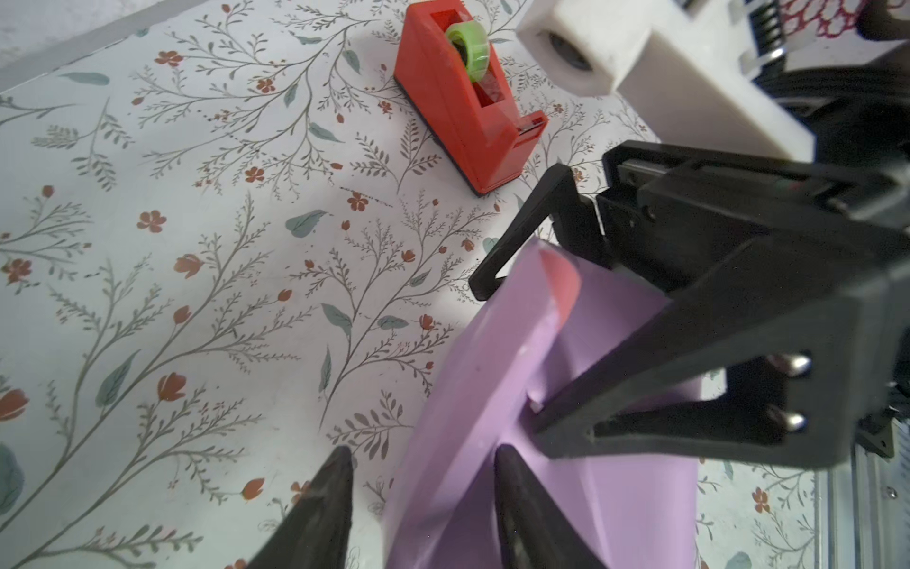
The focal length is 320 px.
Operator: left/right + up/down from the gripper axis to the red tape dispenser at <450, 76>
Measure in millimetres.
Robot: You'd move 23 millimetres right and 112 millimetres up.
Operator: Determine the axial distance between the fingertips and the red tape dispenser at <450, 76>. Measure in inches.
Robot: Around 9.8 inches to go.
